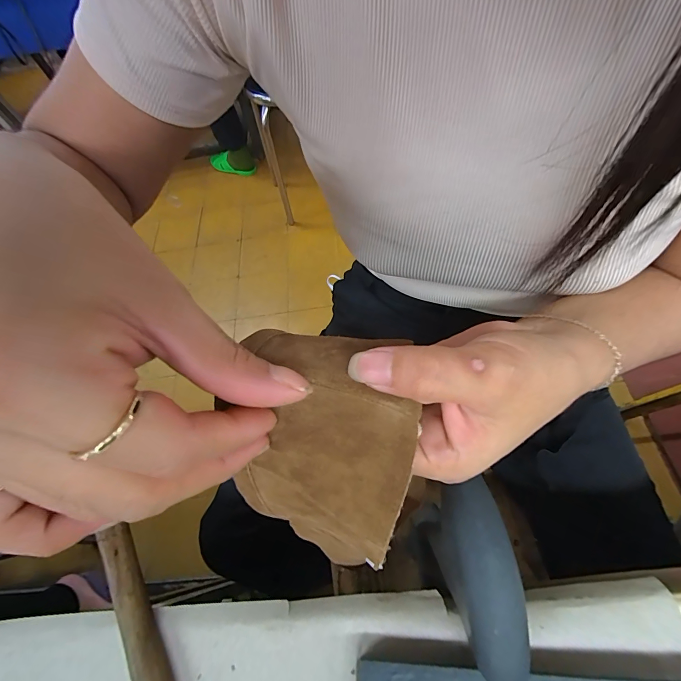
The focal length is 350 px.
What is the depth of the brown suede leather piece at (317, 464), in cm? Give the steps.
Opposite edges: (333, 336), (333, 564)
Actual span: about 10.0 cm
Span in pixels = 564 - 336 = 228 px
Depth = focal length * actual span / span in pixels = 350 * 10.0 / 228 = 15.4 cm
